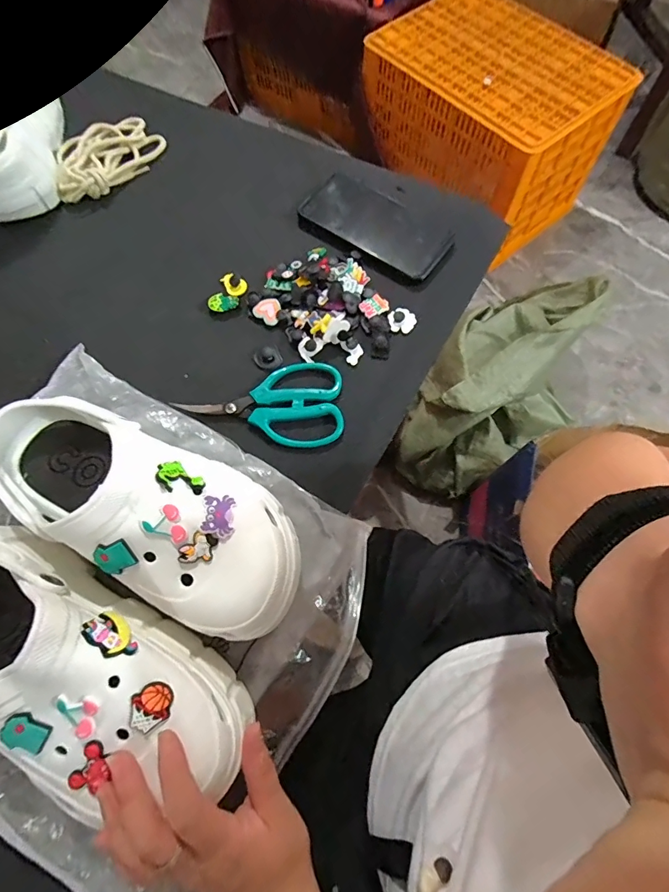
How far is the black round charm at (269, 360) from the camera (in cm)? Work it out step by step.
Opposite edges: (253, 358), (282, 358)
True size across the view ≈ 2.9 cm
Size in pixels = 282 − 253 = 29 px
Focal length ≈ 420 px
Depth = focal length × true size / size in pixels = 420 × 2.9 / 29 = 42.0 cm
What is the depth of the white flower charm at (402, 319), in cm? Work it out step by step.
Opposite edges: (387, 321), (417, 321)
True size across the view ≈ 2.9 cm
Size in pixels = 417 − 387 = 30 px
Depth = focal length × true size / size in pixels = 420 × 2.9 / 30 = 40.6 cm
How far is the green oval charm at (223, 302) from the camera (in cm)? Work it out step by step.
Opposite edges: (206, 302), (240, 302)
True size across the view ≈ 3.4 cm
Size in pixels = 240 − 206 = 34 px
Depth = focal length × true size / size in pixels = 420 × 3.4 / 34 = 42.0 cm
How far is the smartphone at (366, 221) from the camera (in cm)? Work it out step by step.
Opposite edges: (314, 191), (440, 263)
True size across the view ≈ 15.8 cm
Size in pixels = √((440 − 314)² + (263 − 191)²) = 145 px
Depth = focal length × true size / size in pixels = 420 × 15.8 / 145 = 45.8 cm
